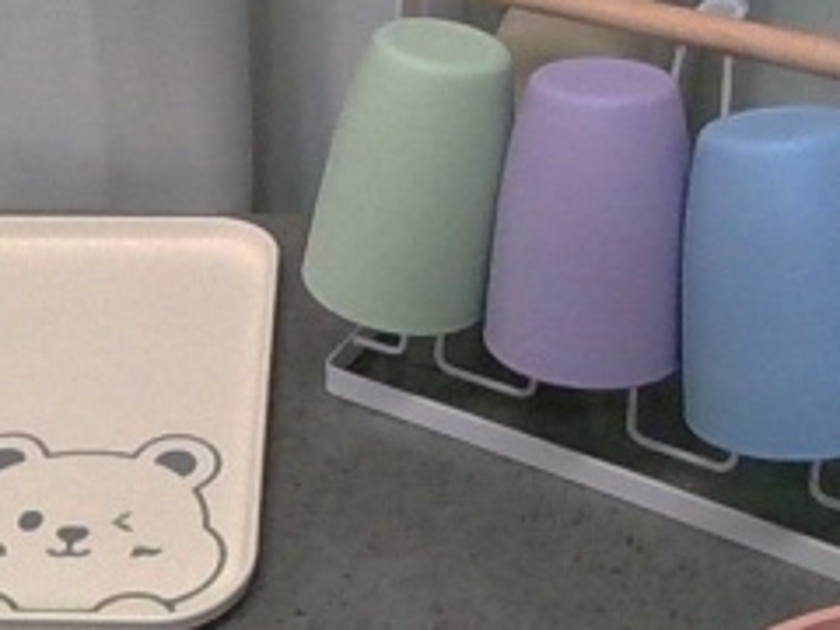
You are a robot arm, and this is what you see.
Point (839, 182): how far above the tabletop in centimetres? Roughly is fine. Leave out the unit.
15
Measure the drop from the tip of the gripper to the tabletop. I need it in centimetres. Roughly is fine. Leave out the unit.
30
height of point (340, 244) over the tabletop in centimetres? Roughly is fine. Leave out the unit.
9
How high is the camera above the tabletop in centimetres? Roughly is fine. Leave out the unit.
37
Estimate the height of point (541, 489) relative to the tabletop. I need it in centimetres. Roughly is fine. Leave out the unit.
0
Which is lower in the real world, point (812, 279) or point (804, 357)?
point (804, 357)
